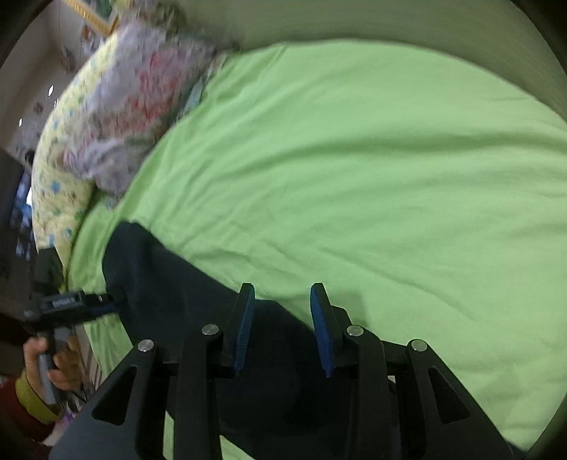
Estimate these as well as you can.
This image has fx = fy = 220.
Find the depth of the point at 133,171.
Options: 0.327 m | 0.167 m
0.327 m

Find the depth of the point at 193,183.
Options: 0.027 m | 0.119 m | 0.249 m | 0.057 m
0.249 m

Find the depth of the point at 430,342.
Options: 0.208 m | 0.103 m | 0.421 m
0.103 m

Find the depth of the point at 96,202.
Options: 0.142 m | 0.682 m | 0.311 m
0.311 m

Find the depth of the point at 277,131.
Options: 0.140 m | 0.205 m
0.205 m

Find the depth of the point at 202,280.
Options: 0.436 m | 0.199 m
0.199 m

